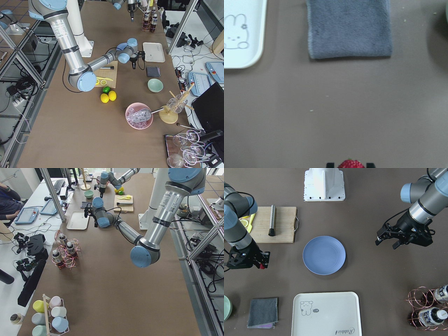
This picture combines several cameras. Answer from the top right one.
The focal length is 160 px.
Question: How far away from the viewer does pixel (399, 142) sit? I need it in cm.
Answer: 21.8

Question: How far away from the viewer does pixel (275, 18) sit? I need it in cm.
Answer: 27.1

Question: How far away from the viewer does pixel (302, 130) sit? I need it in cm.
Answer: 23.4

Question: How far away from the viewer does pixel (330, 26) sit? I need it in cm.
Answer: 24.6

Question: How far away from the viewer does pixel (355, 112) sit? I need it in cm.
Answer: 23.1

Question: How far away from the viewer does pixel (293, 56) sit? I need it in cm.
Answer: 25.6

